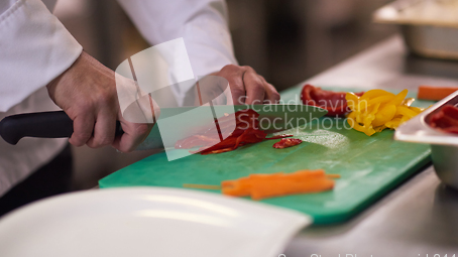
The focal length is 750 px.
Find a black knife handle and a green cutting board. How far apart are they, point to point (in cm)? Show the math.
Black knife handle: pixel (39, 126), depth: about 79.1 cm
Green cutting board: pixel (314, 151), depth: about 82.3 cm
Offset across the image: about 29.5 cm
Depth offset = 82.3 - 79.1 = 3.2 cm
Straight-line distance = sqrt(offset across the image^2 + depth offset^2) = sqrt(29.5^2 + 3.2^2) = 29.7 cm
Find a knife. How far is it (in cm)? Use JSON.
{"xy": [164, 122], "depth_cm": 84.9}
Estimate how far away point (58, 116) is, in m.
0.791
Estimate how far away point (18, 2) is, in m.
0.790
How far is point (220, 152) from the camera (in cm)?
84.4
